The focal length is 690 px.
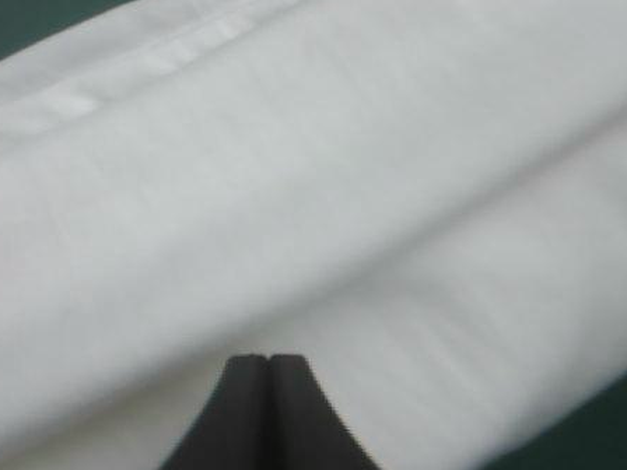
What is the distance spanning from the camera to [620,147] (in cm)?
19.6

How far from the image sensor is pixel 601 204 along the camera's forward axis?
0.193 m

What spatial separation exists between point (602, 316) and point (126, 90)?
0.442ft

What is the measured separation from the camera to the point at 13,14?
15.4 cm

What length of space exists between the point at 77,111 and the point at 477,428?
0.124m

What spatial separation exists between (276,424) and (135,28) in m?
0.109

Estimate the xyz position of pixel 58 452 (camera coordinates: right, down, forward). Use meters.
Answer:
(-0.056, 0.048, 0.150)

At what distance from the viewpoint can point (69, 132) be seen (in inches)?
6.25

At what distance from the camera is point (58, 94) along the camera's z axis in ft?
0.519

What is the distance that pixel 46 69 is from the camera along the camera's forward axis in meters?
0.157

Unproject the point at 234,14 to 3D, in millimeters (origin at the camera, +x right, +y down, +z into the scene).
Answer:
(-20, -55, 172)

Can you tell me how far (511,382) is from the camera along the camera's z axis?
17.8 centimetres

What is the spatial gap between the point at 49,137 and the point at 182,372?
6.3 centimetres

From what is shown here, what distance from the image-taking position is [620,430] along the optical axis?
0.189 meters

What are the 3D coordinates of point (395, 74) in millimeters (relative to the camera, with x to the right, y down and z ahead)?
(21, -41, 180)

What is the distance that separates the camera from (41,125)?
0.157m

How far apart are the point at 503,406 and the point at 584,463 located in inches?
1.13
